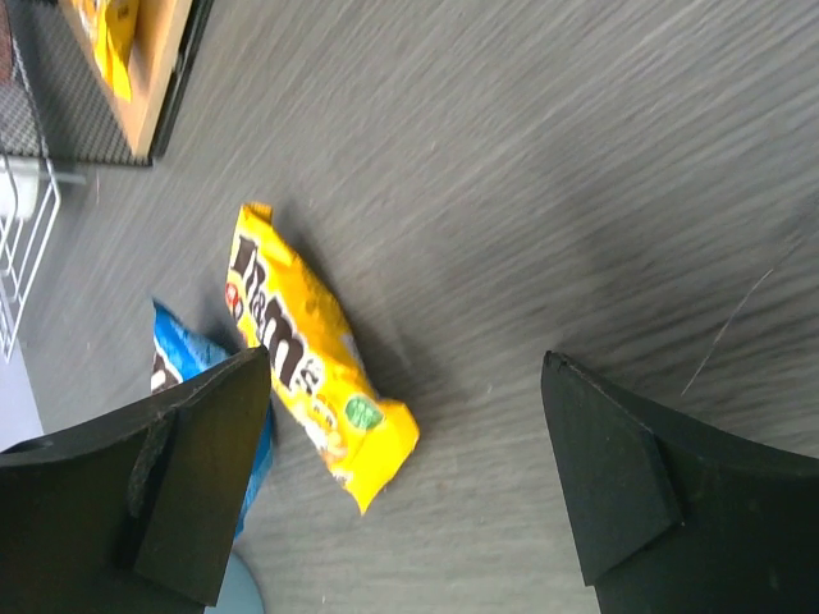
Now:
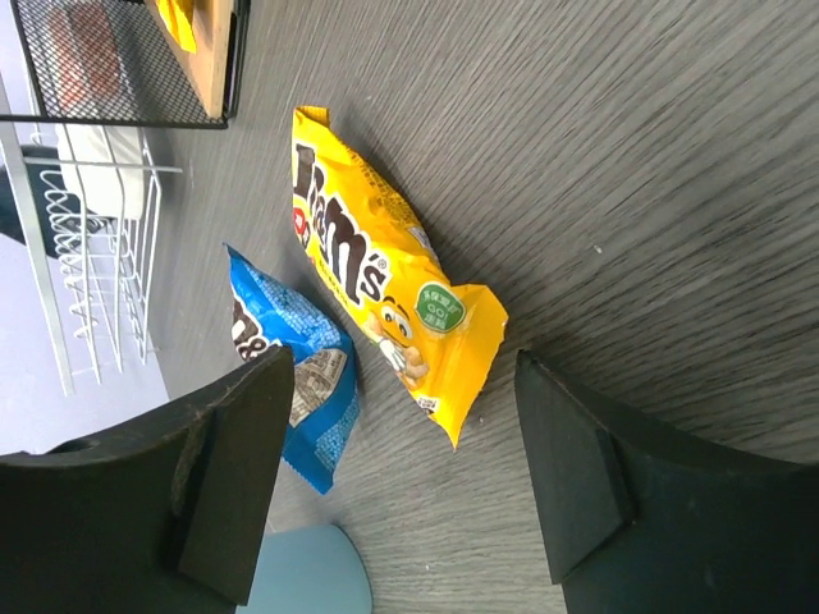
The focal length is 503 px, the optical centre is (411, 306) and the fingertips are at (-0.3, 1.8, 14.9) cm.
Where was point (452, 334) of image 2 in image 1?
[371, 434]
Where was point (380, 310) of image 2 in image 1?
[310, 402]
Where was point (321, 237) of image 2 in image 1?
[259, 325]
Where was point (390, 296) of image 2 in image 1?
[322, 394]
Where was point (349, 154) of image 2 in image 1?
[291, 255]
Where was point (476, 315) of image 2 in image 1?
[394, 425]
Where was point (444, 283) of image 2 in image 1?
[370, 396]
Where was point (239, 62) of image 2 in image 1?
[174, 111]
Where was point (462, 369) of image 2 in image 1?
[377, 459]
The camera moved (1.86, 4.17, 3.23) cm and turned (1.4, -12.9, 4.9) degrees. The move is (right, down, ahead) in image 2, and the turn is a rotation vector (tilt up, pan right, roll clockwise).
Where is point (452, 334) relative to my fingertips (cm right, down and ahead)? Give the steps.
In image 1: (371, 434)
Lens distortion: small
With the camera's turn undone = (371, 434) rotated by (-1.4, 12.9, -4.9) degrees = (497, 447)
Parallax in y = 447 - 334 = 113 px
Pixels from centre = 447 - 306 = 141 px
Depth = (focal length * move down - pixels from centre * move ahead) / parallax = (503 * 4.17 - 141 * 3.23) / 113 = (2097.51 - 455.43) / 113 = 1642.08 / 113 = 14.5 cm
Right of the camera = (x - centre x) * depth / focal length = (452 - 411) * 14.5 / 503 = 1.2 cm
Down from the camera = (y - centre y) * depth / focal length = (334 - 306) * 14.5 / 503 = 0.8 cm
From the fingertips = (right, down, depth) - fingertips = (1.2, 0.8, 14.5) - (-0.3, 1.8, 14.9) = (1.5, -1.0, -0.4) cm
If I closed now, would that point be between the fingertips? yes
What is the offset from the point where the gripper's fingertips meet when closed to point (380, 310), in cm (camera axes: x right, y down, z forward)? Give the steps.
In image 1: (310, 402)
Lens distortion: small
With the camera's turn undone = (310, 402) rotated by (-1.4, 12.9, -4.9) degrees = (433, 416)
Parallax in y = 416 - 310 = 106 px
Pixels from centre = 416 - 306 = 110 px
Depth = (focal length * move down - pixels from centre * move ahead) / parallax = (503 * 4.17 - 110 * 3.23) / 106 = (2097.51 - 355.3) / 106 = 1742.21 / 106 = 16.4 cm
Right of the camera = (x - centre x) * depth / focal length = (380 - 411) * 16.4 / 503 = -1.0 cm
Down from the camera = (y - centre y) * depth / focal length = (310 - 306) * 16.4 / 503 = 0.1 cm
From the fingertips = (right, down, depth) - fingertips = (-1.0, 0.1, 16.4) - (-0.3, 1.8, 14.9) = (-0.7, -1.7, 1.5) cm
If I closed now, would that point be between the fingertips? no
